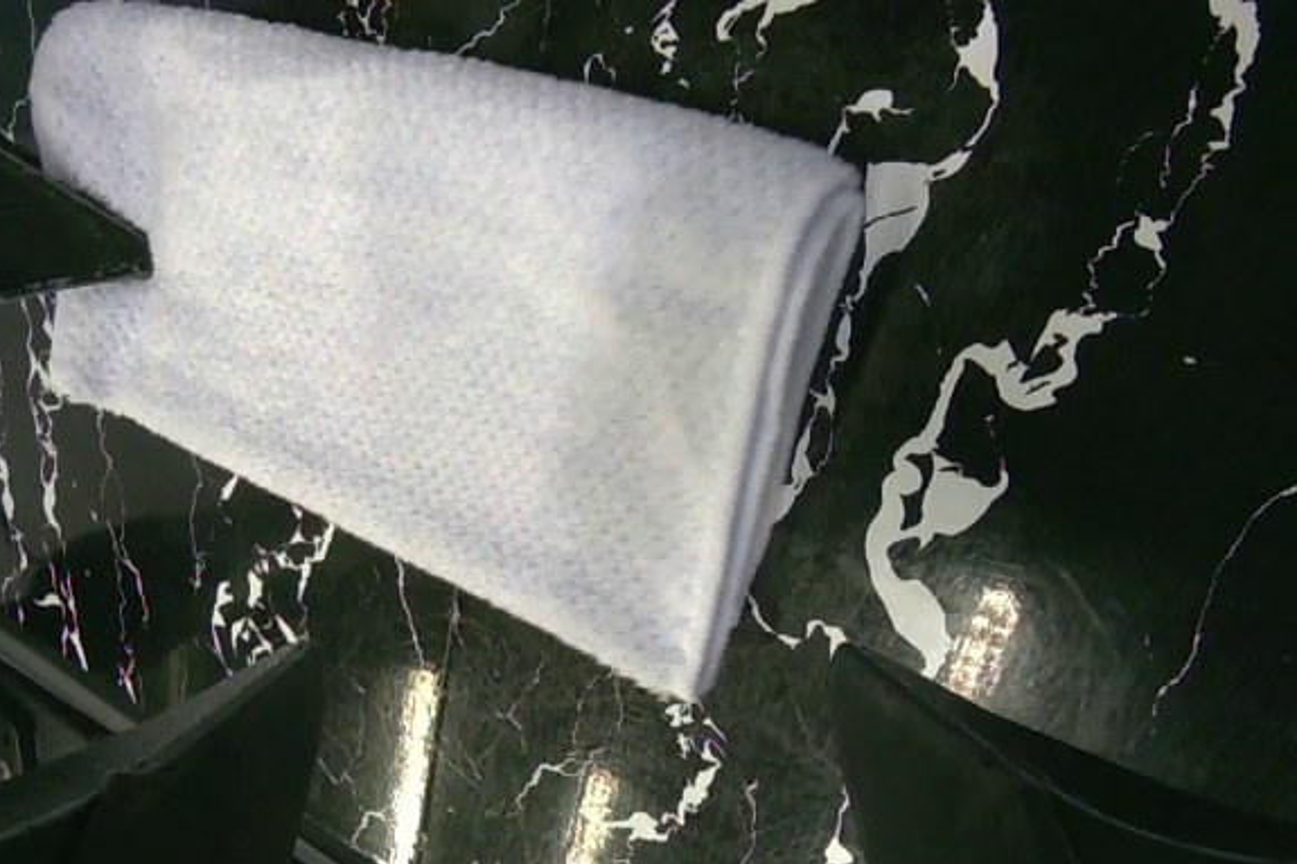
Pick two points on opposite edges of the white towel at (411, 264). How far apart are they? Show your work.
Actual size ≈ 12.7 cm
Opposite edges: (336, 522), (472, 62)
Size in the image = √((472 − 336)² + (522 − 62)²) = 480 px
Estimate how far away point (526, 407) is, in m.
0.215
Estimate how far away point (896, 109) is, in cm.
17.2
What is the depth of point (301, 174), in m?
0.229
